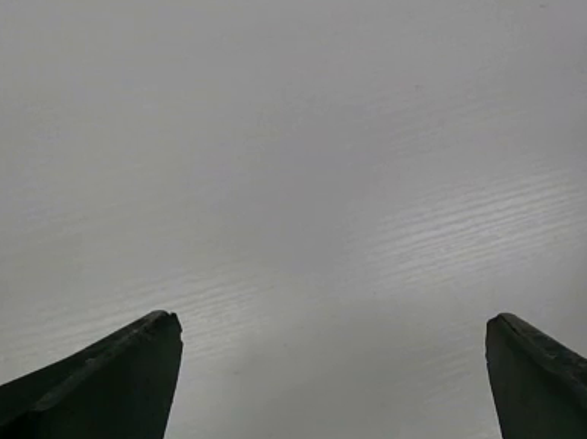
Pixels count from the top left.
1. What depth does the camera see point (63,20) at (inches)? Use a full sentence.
Point (63,20) lies at roughly 13.3 inches from the camera.
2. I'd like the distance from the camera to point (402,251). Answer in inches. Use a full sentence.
In camera coordinates, point (402,251) has a depth of 12.5 inches.
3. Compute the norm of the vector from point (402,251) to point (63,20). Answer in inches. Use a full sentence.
The distance from point (402,251) to point (63,20) is 8.6 inches.
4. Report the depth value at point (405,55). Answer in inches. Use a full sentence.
The z-distance from the camera to point (405,55) is 13.3 inches.
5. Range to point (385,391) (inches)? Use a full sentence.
Point (385,391) has a depth from the camera of 11.9 inches.
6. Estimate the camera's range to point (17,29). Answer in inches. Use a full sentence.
The camera sees point (17,29) at a depth of 13.2 inches.
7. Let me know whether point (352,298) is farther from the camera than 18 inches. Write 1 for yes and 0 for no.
0
